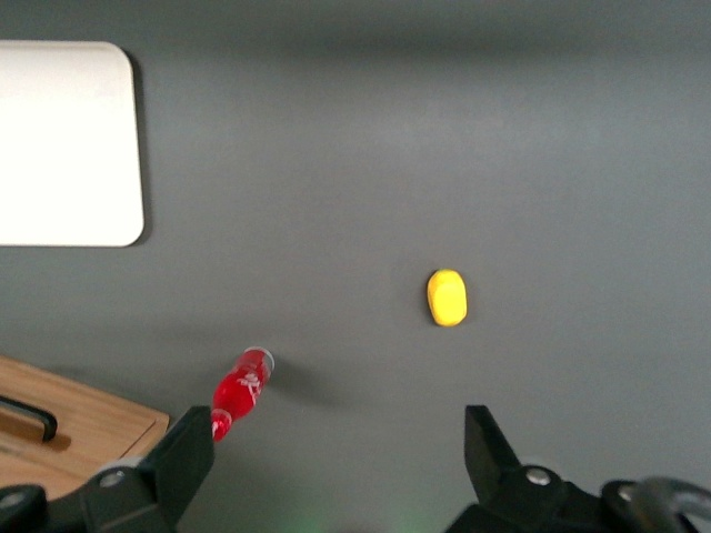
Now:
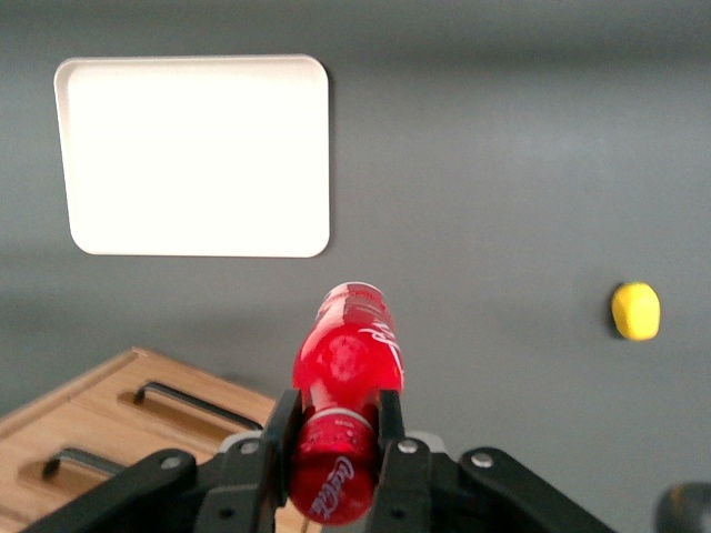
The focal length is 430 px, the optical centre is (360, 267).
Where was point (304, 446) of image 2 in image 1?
moved
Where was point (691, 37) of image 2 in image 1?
[482, 31]
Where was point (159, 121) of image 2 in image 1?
out of view
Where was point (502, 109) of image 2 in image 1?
[308, 98]
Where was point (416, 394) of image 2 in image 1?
hidden
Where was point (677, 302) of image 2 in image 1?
[490, 288]
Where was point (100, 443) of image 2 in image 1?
out of view
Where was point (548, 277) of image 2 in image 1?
[364, 264]
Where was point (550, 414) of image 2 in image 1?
[377, 401]
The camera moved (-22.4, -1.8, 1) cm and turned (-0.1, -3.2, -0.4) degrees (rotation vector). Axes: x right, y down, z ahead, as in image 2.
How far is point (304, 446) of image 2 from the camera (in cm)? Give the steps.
Same point in image 1: it moved, so can't triangulate
Depth ≈ 12.6 cm
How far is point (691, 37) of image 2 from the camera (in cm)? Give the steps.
Same point in image 1: (482, 31)
Lens distortion: small
Corrected for the turn = (482, 31) rotated by (0.1, 3.2, 0.4) degrees = (510, 27)
Shift in x = 510 − 691 = -181 px
Pixels from centre = 510 − 360 = 150 px
Depth = (focal length × move right − pixels from centre × move ahead) ÷ shift = (430 × (-22.4) − 150 × 1) ÷ (-181) = (-9632 − 150) ÷ (-181) = -9782 ÷ (-181) = 54.0 cm
